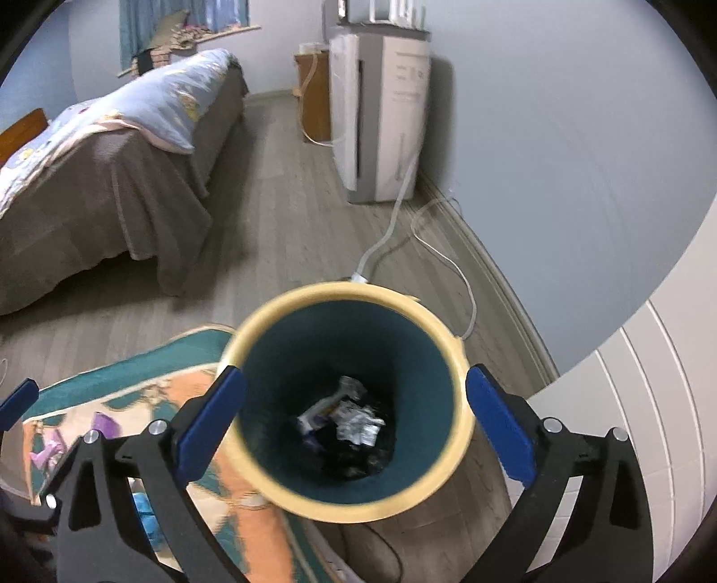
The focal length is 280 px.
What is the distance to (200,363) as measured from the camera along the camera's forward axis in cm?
28.7

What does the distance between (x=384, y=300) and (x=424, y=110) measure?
68.3 centimetres

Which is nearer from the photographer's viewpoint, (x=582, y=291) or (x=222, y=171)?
(x=582, y=291)

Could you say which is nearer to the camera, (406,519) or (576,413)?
(576,413)

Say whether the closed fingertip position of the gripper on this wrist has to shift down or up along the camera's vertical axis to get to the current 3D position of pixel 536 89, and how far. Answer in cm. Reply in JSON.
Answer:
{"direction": "up", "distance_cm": 42.5}

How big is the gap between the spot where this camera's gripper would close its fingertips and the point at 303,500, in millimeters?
155

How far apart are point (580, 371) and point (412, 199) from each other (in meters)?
0.817

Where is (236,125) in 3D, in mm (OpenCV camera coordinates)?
(-854, -1208, 1586)

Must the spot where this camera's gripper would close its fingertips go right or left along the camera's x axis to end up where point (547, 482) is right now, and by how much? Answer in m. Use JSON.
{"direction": "right", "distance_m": 0.045}

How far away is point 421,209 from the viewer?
891 millimetres

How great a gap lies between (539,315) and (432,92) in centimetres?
73.4

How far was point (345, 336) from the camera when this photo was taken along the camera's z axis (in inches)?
14.80

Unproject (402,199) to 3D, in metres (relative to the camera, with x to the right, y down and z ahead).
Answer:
(0.167, -0.329, 0.915)

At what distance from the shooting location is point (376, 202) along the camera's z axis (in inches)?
36.07

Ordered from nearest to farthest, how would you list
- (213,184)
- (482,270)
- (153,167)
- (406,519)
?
(406,519), (153,167), (482,270), (213,184)

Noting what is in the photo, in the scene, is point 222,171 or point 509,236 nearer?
point 509,236

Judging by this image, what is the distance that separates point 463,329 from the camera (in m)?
0.602

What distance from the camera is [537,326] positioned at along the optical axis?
50.5cm

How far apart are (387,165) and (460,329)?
0.553 metres

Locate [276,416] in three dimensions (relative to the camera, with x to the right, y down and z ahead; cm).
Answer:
(-11.5, 18.0, 36.5)

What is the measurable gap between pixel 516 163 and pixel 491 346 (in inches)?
16.27

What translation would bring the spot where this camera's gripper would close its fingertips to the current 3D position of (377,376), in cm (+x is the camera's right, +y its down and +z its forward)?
(3.7, 10.2, 31.5)

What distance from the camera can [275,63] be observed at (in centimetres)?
201.2

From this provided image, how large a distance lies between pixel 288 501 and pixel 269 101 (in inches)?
116.87

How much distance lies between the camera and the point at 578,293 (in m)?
0.380

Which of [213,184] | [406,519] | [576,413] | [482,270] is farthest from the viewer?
[213,184]

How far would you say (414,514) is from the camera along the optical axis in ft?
1.181
